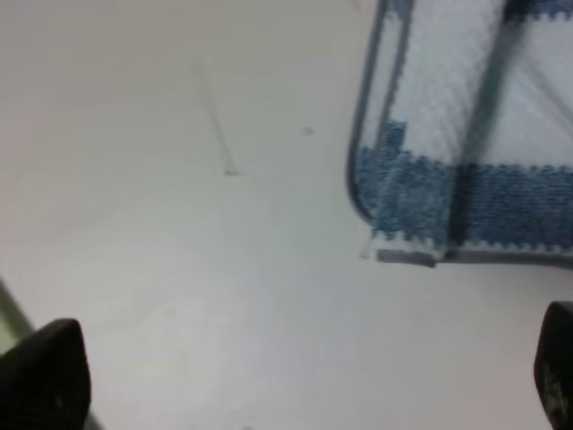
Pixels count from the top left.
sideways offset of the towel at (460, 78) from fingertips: 0.081 m to the right
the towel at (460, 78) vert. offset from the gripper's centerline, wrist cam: 0.034 m up
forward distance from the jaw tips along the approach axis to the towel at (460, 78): 0.173 m
